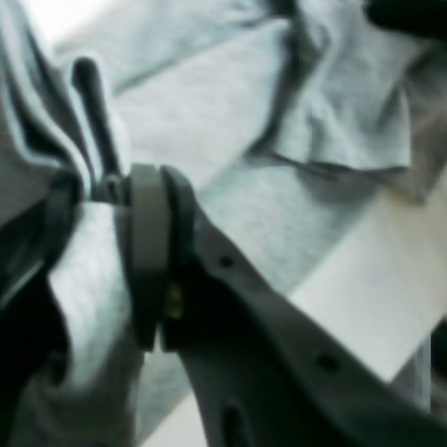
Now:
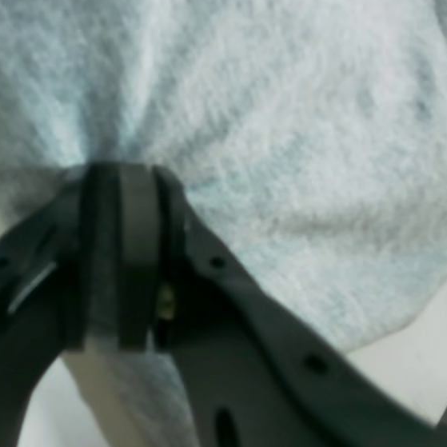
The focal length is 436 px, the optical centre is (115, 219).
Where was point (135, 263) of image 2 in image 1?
moved
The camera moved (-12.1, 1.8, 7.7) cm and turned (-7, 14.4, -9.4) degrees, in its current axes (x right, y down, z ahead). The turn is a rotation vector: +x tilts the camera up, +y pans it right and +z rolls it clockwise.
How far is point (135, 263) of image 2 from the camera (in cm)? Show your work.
In image 1: it moved, so can't triangulate
Depth by eye ~ 8.8 cm
